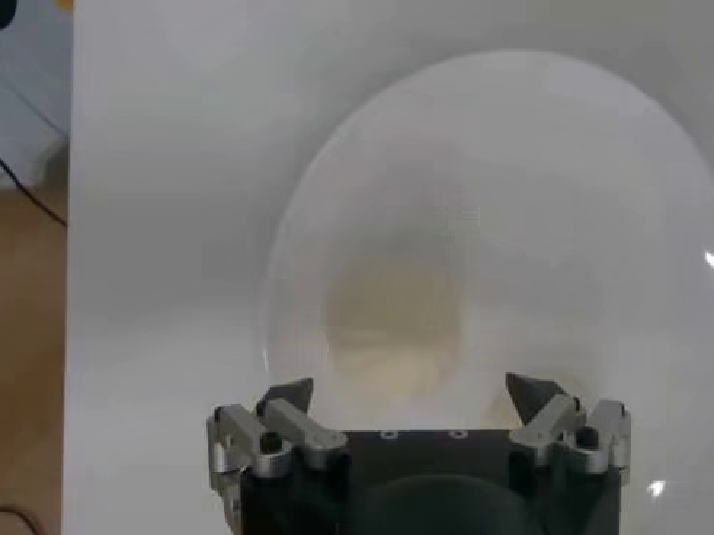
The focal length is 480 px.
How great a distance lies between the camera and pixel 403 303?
11.39 inches

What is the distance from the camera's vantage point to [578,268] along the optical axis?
303 mm

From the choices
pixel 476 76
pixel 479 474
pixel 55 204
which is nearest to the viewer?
pixel 479 474

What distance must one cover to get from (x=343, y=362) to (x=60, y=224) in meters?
0.853

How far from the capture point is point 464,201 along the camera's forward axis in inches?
11.37

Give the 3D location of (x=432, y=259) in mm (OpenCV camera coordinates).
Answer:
(46, -5, 290)

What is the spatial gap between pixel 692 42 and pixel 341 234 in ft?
0.909

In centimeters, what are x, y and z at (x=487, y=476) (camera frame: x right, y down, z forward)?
(4.0, 6.3, 14.2)

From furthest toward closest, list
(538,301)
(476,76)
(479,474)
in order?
(538,301) → (476,76) → (479,474)

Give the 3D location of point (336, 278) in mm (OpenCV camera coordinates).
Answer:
(-11, 6, 280)

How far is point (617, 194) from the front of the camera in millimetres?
296

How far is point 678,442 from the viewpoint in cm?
30.5

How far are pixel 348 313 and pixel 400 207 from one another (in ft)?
0.228

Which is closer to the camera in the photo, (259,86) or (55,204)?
(259,86)

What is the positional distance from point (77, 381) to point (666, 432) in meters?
0.369

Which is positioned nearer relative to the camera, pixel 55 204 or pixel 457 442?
pixel 457 442

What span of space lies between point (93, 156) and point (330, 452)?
21.6 centimetres

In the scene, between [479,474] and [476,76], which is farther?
[476,76]

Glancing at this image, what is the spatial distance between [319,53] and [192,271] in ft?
0.477

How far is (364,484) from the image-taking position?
141 millimetres

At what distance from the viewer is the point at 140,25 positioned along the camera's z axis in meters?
0.270

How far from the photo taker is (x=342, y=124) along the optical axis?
0.937 ft

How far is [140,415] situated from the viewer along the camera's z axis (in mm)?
280
